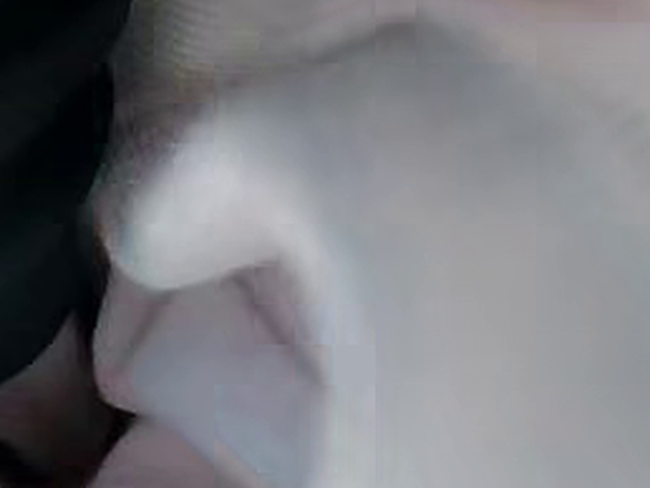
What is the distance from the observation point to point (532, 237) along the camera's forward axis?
0.089 m

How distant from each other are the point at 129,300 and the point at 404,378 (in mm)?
29

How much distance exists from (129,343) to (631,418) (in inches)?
2.14

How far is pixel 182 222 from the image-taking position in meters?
0.073

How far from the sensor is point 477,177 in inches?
3.36

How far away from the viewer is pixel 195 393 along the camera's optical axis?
0.079 m

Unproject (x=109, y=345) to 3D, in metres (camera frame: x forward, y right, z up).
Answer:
(0.078, -0.022, -0.010)

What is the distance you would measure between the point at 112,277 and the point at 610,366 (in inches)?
2.13

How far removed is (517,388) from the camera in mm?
87

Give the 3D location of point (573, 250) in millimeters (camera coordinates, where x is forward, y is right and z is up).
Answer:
(91, 26, -1)

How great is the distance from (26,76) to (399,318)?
0.137 feet

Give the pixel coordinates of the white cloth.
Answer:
(593, 469)

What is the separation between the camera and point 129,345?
78mm

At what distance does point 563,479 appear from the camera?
0.087 meters

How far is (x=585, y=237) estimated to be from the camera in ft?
0.299
